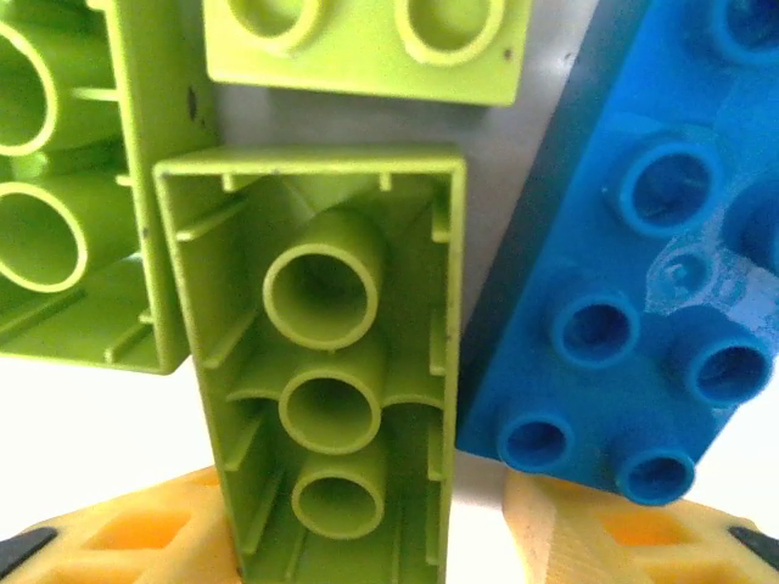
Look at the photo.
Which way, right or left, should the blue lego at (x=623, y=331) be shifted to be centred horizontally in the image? left
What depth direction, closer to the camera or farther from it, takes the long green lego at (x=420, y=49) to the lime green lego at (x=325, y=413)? farther
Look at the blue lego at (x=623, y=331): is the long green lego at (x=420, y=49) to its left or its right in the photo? left
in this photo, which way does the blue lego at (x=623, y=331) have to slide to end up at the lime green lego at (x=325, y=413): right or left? left
